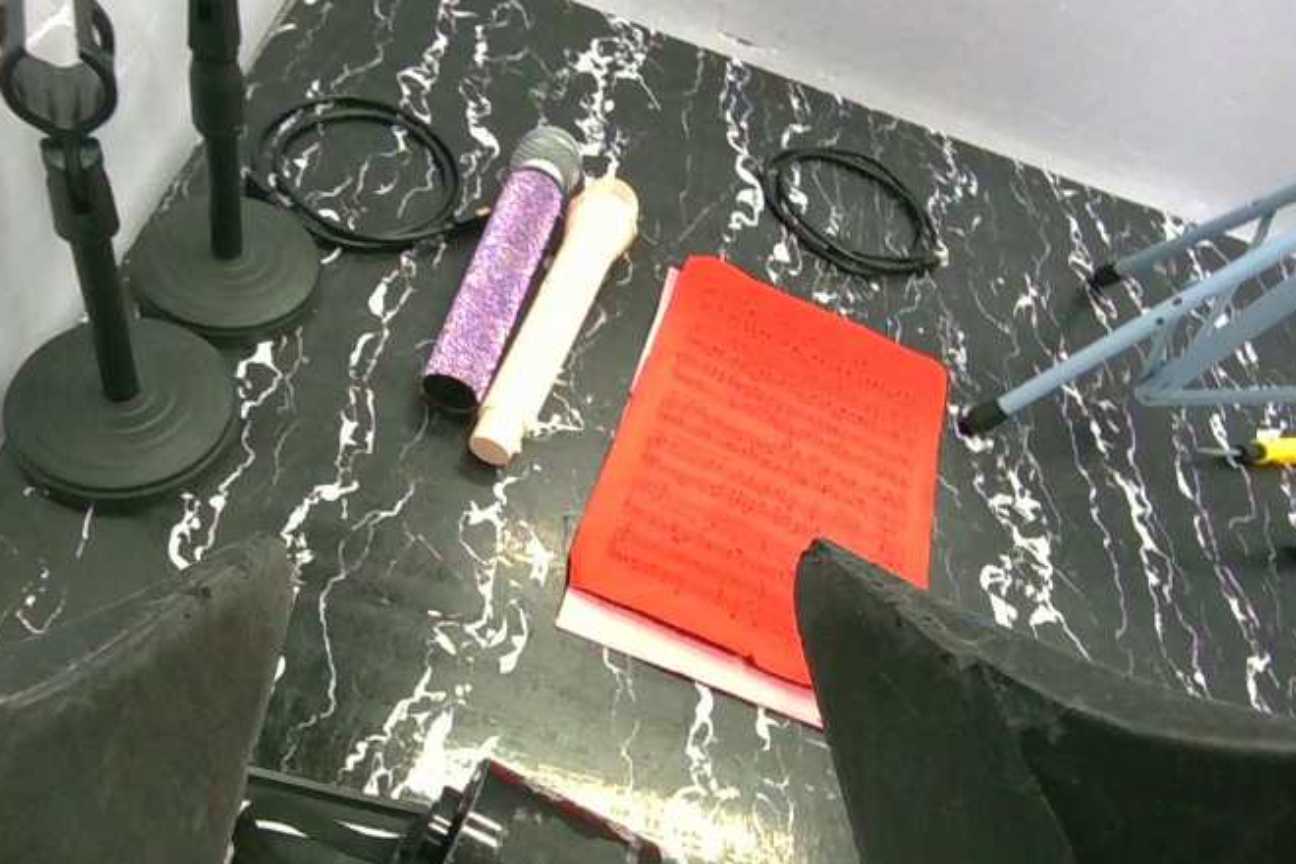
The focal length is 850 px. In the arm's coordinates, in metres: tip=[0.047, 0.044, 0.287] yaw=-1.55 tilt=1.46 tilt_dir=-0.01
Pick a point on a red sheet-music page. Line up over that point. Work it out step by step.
Red sheet-music page: pixel (768, 468)
Going straight down, the gripper lands at: (382, 816)
Offset right in the picture ≈ 0.217 m
Offset up in the picture ≈ 0.216 m
Picture right, in the arm's axes = (cos(yaw), sin(yaw)) = (cos(-1.55), sin(-1.55)) = (0.021, -1.000)
Picture up, in the arm's axes = (-sin(yaw), cos(yaw)) = (1.000, 0.021)
Move = offset right · picture right + offset up · picture up = 0.217 · (0.021, -1.000) + 0.216 · (1.000, 0.021) = (0.221, -0.212) m
Goal = tip + move = (0.047, 0.044) + (0.221, -0.212) = (0.268, -0.168) m
Distance to move = √(0.221² + (-0.212)²) = 0.306 m
Lined up before moving (within 0.02 m)? 0.306 ≥ 0.02, so no
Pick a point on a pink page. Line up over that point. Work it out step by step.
Pink page: pixel (680, 658)
Going straight down, the gripper lands at: (382, 816)
Offset right in the picture ≈ 0.146 m
Offset up in the picture ≈ 0.085 m
Picture right, in the arm's axes = (cos(yaw), sin(yaw)) = (cos(-1.55), sin(-1.55)) = (0.021, -1.000)
Picture up, in the arm's axes = (-sin(yaw), cos(yaw)) = (1.000, 0.021)
Move = offset right · picture right + offset up · picture up = 0.146 · (0.021, -1.000) + 0.085 · (1.000, 0.021) = (0.088, -0.144) m
Goal = tip + move = (0.047, 0.044) + (0.088, -0.144) = (0.135, -0.100) m
Distance to move = √(0.088² + (-0.144)²) = 0.169 m
Lined up before moving (within 0.02 m)? 0.169 ≥ 0.02, so no
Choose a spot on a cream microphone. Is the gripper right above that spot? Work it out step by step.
Cream microphone: pixel (552, 321)
Going straight down, the gripper lands at: (382, 816)
Offset right in the picture ≈ 0.068 m
Offset up in the picture ≈ 0.281 m
Picture right, in the arm's axes = (cos(yaw), sin(yaw)) = (cos(-1.55), sin(-1.55)) = (0.021, -1.000)
Picture up, in the arm's axes = (-sin(yaw), cos(yaw)) = (1.000, 0.021)
Move = offset right · picture right + offset up · picture up = 0.068 · (0.021, -1.000) + 0.281 · (1.000, 0.021) = (0.282, -0.062) m
Goal = tip + move = (0.047, 0.044) + (0.282, -0.062) = (0.329, -0.018) m
Distance to move = √(0.282² + (-0.062)²) = 0.289 m
Lined up (within 0.02 m)? 0.289 ≥ 0.02, so no
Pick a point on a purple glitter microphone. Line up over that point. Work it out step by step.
Purple glitter microphone: pixel (503, 291)
Going straight down, the gripper lands at: (382, 816)
Offset right in the picture ≈ 0.036 m
Offset up in the picture ≈ 0.293 m
Picture right, in the arm's axes = (cos(yaw), sin(yaw)) = (cos(-1.55), sin(-1.55)) = (0.021, -1.000)
Picture up, in the arm's axes = (-sin(yaw), cos(yaw)) = (1.000, 0.021)
Move = offset right · picture right + offset up · picture up = 0.036 · (0.021, -1.000) + 0.293 · (1.000, 0.021) = (0.294, -0.030) m
Goal = tip + move = (0.047, 0.044) + (0.294, -0.030) = (0.341, 0.014) m
Distance to move = √(0.294² + (-0.030)²) = 0.296 m
Lined up before moving (within 0.02 m)? 0.296 ≥ 0.02, so no
